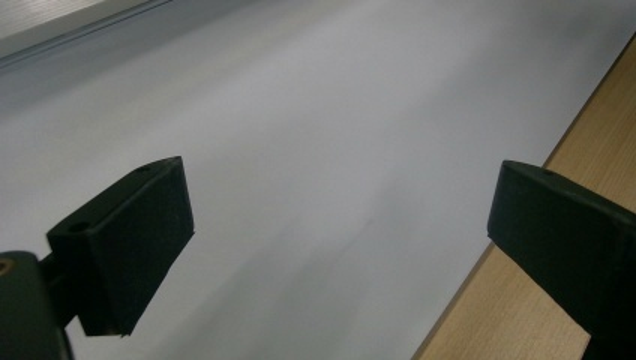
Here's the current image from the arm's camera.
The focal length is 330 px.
(1) Work out how far the surface at (395, 338) is from the white board at (300, 150). Measure in centimetres.
Solution: 9 centimetres.
(2) Judging by depth only, is the surface at (395, 338) nearer to the viewer than the surface at (78, 141)?
Solution: Yes.
(3) is the surface at (522, 230) behind the white board at (300, 150) depth-wise
Solution: No.
(4) Is the surface at (555, 120) at less than 8 centimetres from the camera?
Solution: No.
(5) Distance of the surface at (522, 230) relative to the surface at (555, 120)? Measure in centimetres.
Solution: 15 centimetres.
(6) Let me know the depth of the surface at (348, 62). Measure in centimetres.
Solution: 21 centimetres.
